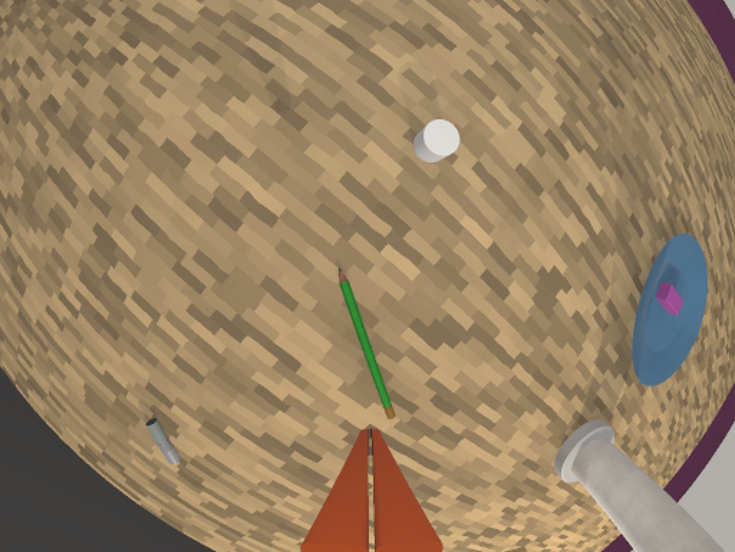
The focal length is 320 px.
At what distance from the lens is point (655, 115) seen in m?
0.25

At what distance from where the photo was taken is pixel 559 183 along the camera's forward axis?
0.25 meters

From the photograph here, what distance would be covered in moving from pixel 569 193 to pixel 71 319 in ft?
1.63

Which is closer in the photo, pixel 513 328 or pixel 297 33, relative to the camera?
pixel 297 33

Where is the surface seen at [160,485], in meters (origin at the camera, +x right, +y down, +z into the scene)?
(-0.240, 0.242, 0.267)

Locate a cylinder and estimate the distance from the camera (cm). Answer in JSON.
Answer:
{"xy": [437, 141], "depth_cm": 20.6}

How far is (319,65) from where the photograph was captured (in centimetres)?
21.6

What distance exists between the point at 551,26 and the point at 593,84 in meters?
0.07

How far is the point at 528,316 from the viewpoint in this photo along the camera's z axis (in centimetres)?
26.9

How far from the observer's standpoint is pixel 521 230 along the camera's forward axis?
0.26 meters

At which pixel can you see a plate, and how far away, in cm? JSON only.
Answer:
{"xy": [656, 324], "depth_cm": 29.0}

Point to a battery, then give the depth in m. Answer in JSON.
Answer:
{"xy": [162, 442], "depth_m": 0.244}

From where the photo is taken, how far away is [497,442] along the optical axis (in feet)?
0.96

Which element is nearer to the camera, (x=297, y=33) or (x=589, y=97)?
(x=297, y=33)

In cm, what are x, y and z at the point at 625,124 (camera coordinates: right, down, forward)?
(28.0, -16.5, 24.7)

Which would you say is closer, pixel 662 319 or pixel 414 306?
pixel 414 306

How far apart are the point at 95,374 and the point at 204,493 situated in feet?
0.57

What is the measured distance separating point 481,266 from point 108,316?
0.34 metres

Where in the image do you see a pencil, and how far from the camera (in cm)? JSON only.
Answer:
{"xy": [365, 344], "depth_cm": 25.0}

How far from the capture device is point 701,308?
28.8cm

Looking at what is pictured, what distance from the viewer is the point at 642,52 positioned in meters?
0.23

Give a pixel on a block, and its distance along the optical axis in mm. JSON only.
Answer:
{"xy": [669, 298], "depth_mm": 264}
